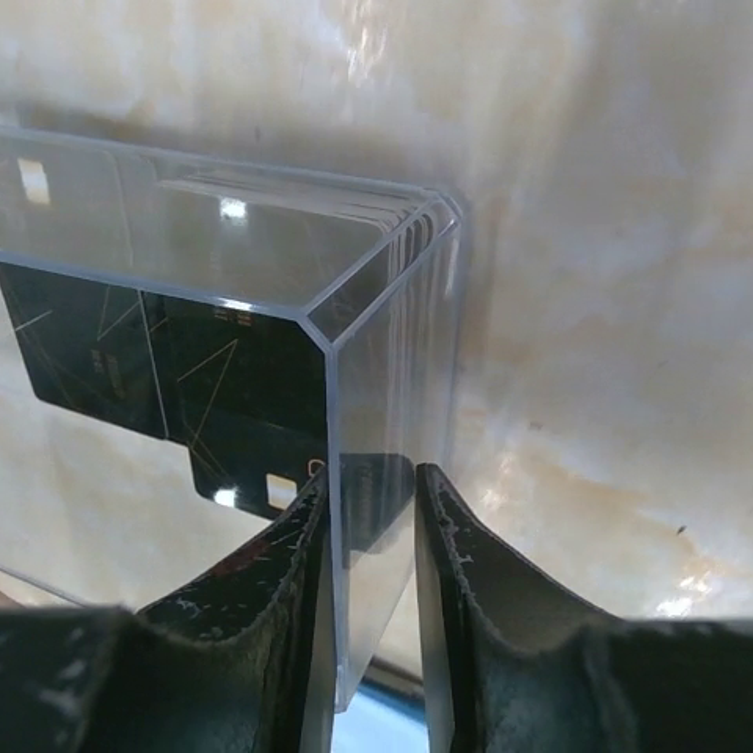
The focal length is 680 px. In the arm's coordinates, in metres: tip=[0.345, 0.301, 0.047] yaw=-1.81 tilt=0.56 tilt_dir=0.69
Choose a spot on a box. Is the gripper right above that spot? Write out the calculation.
Box: at (82, 333)
Spot straight below the gripper: (425, 419)
Gap right in the image ≈ -0.113 m
Gap up in the image ≈ -0.001 m
Image right, in the arm's axes = (cos(yaw), sin(yaw)) = (cos(-1.81), sin(-1.81)) = (-0.237, -0.972)
Image up, in the arm's axes = (-sin(yaw), cos(yaw)) = (0.972, -0.237)
Move = gap right × image right + gap up × image up = -0.113 × (-0.237, -0.972) + (-0.001) × (0.972, -0.237) = (0.026, 0.110) m
Target = tip + move = (0.345, 0.301) + (0.026, 0.110) = (0.371, 0.411) m
Distance to move = √(0.026² + 0.110²) = 0.113 m
Lined up (within 0.02 m)? 0.113 ≥ 0.02, so no
